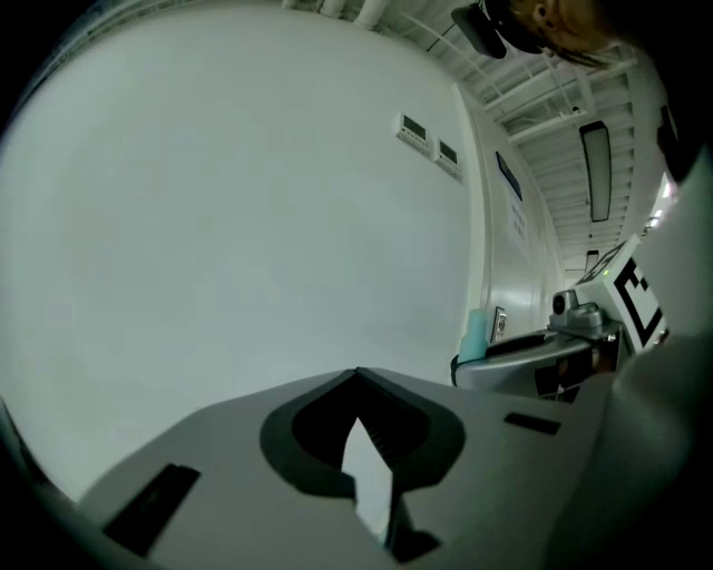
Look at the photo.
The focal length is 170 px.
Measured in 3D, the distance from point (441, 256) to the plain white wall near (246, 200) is 353 millimeters.
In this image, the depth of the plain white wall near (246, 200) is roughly 182 millimeters.
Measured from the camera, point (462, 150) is 383 millimeters away.
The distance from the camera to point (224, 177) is 167 millimeters.
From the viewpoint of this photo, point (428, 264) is 308 millimeters away.
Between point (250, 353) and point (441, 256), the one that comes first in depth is point (250, 353).
